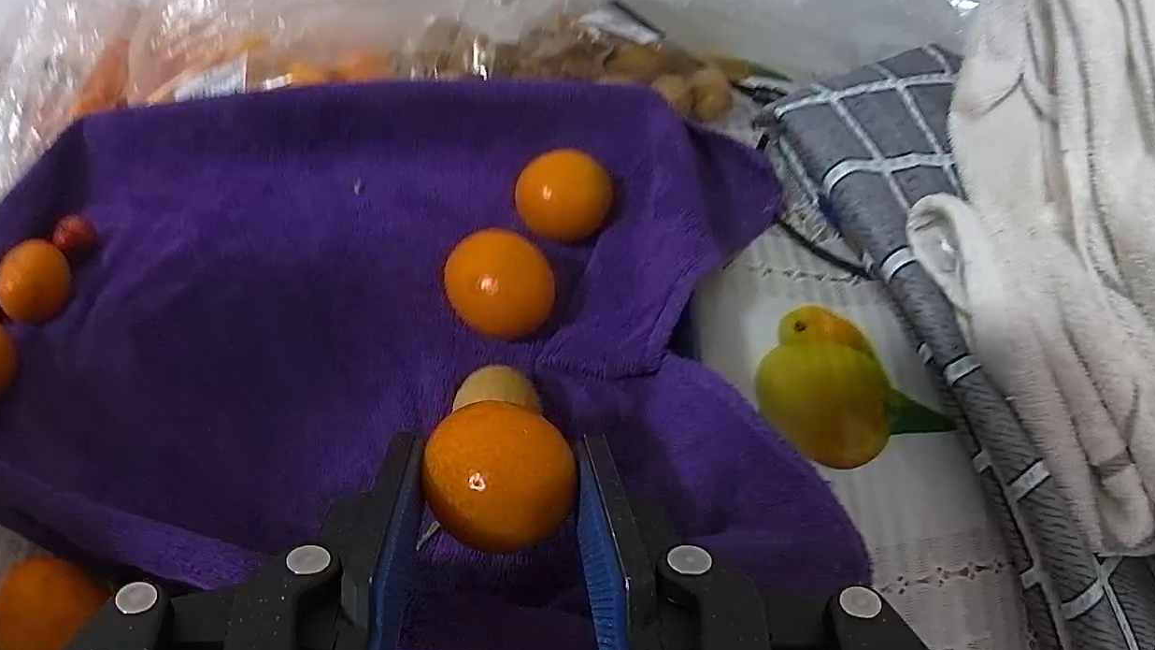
To fit around the small orange at x=499, y=281, the fingers should spread 3.5 centimeters.
In this image, the depth of the small orange at x=499, y=281 is roughly 16.8 centimeters.
